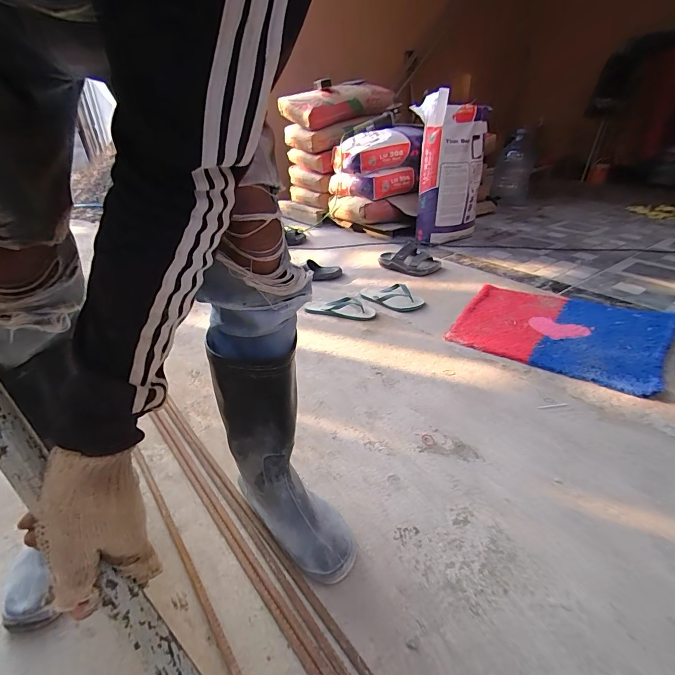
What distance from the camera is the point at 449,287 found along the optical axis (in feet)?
5.262

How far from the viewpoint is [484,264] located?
70.34 inches

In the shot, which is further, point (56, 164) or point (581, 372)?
point (581, 372)

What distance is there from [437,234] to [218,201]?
194.4 centimetres

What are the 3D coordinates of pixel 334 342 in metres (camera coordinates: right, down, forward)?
(-0.010, 0.018, 1.268)

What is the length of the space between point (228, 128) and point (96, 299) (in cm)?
16.8

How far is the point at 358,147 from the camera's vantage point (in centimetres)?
204.9

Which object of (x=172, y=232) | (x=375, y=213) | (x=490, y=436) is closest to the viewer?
(x=172, y=232)

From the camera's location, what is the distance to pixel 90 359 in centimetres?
27.6

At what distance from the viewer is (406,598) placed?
0.539 meters

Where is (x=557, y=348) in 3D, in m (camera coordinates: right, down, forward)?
(0.701, 0.036, 1.171)

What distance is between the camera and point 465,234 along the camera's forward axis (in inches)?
86.83

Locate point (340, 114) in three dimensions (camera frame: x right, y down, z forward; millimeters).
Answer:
(18, -1445, 2382)

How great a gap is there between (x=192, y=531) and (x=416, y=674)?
402mm

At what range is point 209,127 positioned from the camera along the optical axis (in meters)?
0.221

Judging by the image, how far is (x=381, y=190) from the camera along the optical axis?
2054 millimetres

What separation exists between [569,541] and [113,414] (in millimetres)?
716

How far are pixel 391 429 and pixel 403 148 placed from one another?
1.764m

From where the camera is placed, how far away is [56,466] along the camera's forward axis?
27.9cm

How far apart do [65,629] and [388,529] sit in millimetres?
491

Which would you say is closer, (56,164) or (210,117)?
(210,117)

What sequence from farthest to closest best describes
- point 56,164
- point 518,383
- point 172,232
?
point 518,383, point 56,164, point 172,232
